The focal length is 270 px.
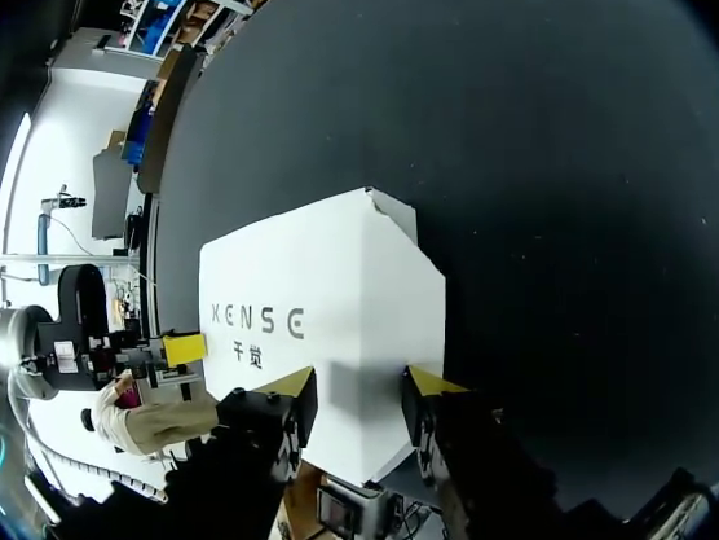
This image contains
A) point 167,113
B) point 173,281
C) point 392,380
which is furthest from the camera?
point 167,113

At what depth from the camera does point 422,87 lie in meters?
0.13

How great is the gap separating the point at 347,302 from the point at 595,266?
10.8 centimetres

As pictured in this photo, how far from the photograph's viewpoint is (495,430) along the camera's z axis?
0.06 meters

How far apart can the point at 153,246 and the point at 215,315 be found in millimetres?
1229

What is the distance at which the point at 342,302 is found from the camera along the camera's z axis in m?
0.11

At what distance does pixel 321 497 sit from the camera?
75.7 cm

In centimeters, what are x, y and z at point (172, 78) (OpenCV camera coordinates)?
(-137.9, -141.4, 126.3)

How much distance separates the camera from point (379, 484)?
142mm

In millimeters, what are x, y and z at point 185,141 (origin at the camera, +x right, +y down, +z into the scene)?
(-387, -286, 466)

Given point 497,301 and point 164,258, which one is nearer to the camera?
point 497,301

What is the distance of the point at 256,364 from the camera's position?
0.15m

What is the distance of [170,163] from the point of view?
552 millimetres

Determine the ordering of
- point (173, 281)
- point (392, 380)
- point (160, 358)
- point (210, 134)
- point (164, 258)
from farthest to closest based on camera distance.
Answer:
point (164, 258) > point (173, 281) > point (210, 134) > point (160, 358) > point (392, 380)

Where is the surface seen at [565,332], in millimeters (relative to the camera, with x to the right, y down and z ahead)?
(88, 26, 90)

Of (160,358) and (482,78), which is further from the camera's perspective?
(160,358)

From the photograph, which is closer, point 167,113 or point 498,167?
point 498,167

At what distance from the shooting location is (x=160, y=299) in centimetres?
51.7

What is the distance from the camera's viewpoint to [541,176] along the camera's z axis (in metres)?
0.10

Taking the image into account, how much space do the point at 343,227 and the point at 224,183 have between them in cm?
25.0

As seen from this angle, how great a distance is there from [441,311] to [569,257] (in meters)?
0.06

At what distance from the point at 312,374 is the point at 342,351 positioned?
0.052ft

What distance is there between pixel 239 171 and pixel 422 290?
246mm
